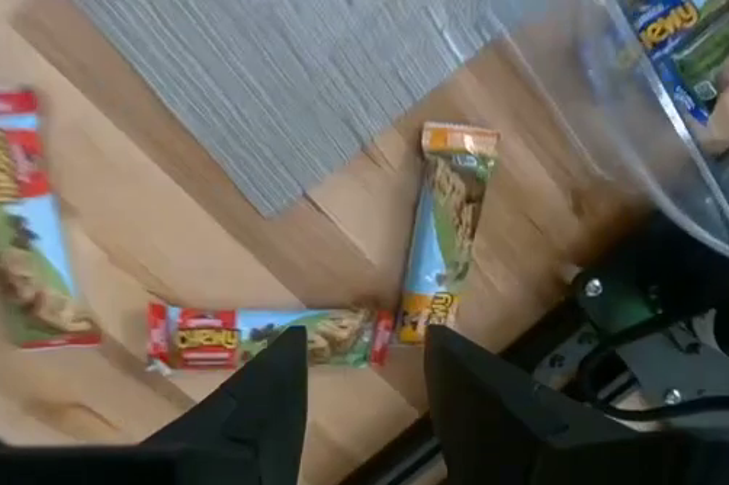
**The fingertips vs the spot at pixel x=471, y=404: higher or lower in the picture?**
higher

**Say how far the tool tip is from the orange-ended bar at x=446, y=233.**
17.2 centimetres

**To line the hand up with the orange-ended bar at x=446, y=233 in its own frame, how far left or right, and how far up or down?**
5.9 centimetres right and 2.2 centimetres down

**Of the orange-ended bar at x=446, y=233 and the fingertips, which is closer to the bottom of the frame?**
the fingertips

